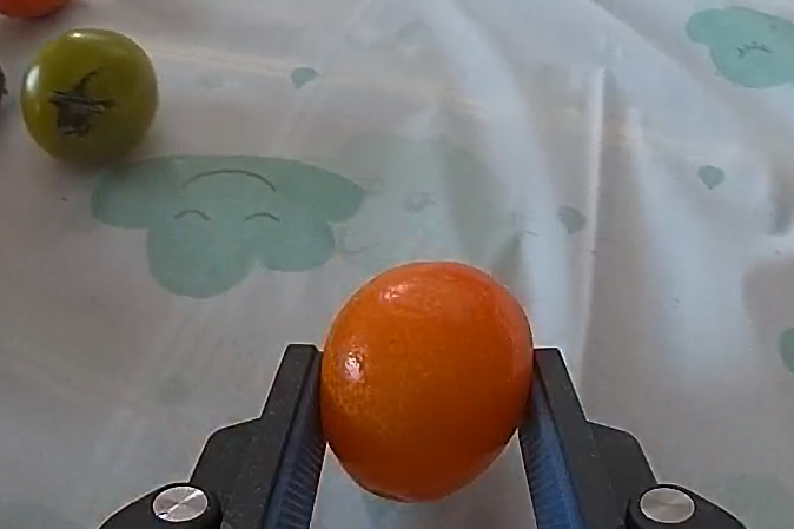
Seen from the wrist camera, is moving the green tomato seen at 92,96 toward the smooth round orange tomato seen at 425,371 a move to the right or to the left?
=> right
Which direction in the image, down or up, should the smooth round orange tomato seen at 425,371 be moved toward the green tomato seen at 92,96?
=> up
Is the smooth round orange tomato seen at 425,371 slimmer than 0.02 m? Write 1 for yes and 0 for no.
=> 0
Seen from the camera, does the smooth round orange tomato seen at 425,371 appear farther or closer than the green tomato seen at 92,96?
=> closer
